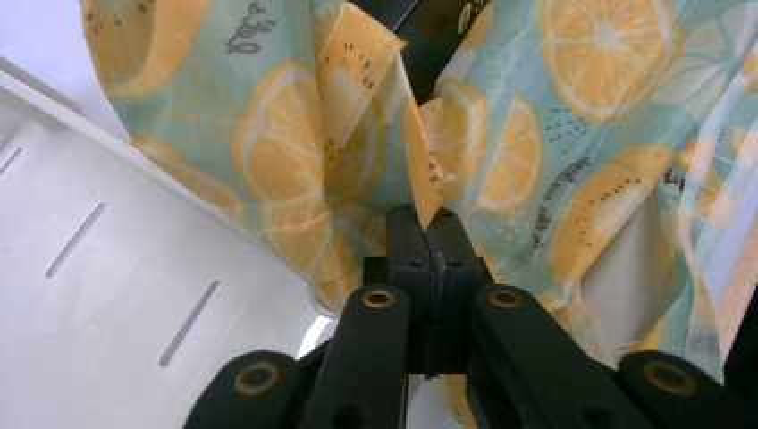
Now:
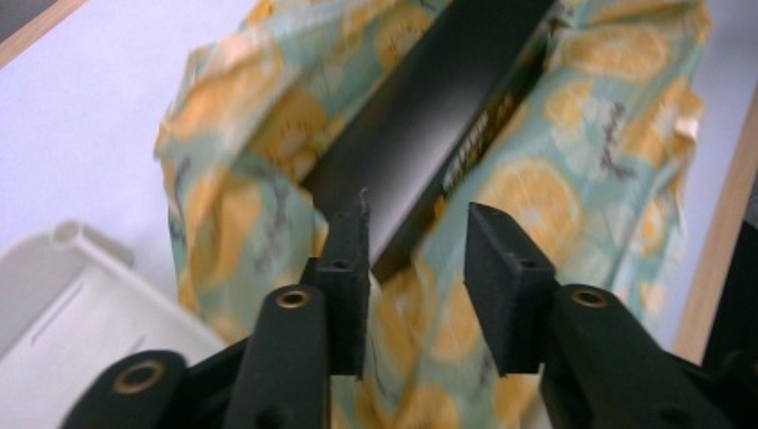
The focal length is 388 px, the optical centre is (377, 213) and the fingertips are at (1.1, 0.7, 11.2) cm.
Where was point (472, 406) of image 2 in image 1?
[518, 270]
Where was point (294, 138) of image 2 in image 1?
out of view
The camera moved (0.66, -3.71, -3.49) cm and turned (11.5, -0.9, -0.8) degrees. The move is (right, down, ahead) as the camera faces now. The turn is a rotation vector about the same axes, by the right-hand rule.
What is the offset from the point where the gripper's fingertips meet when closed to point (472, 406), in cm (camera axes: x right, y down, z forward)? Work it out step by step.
In image 1: (518, 270)
Lens distortion: small
With the camera's turn undone = (518, 270) rotated by (-11.5, 0.9, 0.8) degrees = (531, 356)
Parallax in x = 531 − 472 = 59 px
Pixels from centre = 531 − 377 = 154 px
Depth = (focal length × move right − pixels from centre × move ahead) ÷ parallax = (388 × 0.66 − 154 × (-3.49)) ÷ 59 = (256.08 − (-537.46)) ÷ 59 = 793.54 ÷ 59 = 13.4 cm
Right of the camera = (x − centre x) × depth ÷ focal length = (472 − 377) × 13.4 ÷ 388 = 3.3 cm
Down from the camera = (y − centre y) × depth ÷ focal length = (406 − 213) × 13.4 ÷ 388 = 6.7 cm
Offset = (right, down, depth) − fingertips = (3.3, 6.7, 13.4) − (1.1, 0.7, 11.2) = (2.2, 6.0, 2.2) cm
If I closed now, would that point be between the fingertips? no
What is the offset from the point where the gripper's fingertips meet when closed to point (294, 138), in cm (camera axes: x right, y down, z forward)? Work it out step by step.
In image 1: out of view, so can't triangulate
Estimated depth ≈ 18.2 cm
Right of the camera = (x − centre x) × depth ÷ focal length = (294 − 377) × 18.2 ÷ 388 = -3.9 cm
Down from the camera = (y − centre y) × depth ÷ focal length = (138 − 213) × 18.2 ÷ 388 = -3.5 cm
Offset = (right, down, depth) − fingertips = (-3.9, -3.5, 18.2) − (1.1, 0.7, 11.2) = (-5.0, -4.2, 7.0) cm
If I closed now, would that point be between the fingertips? no
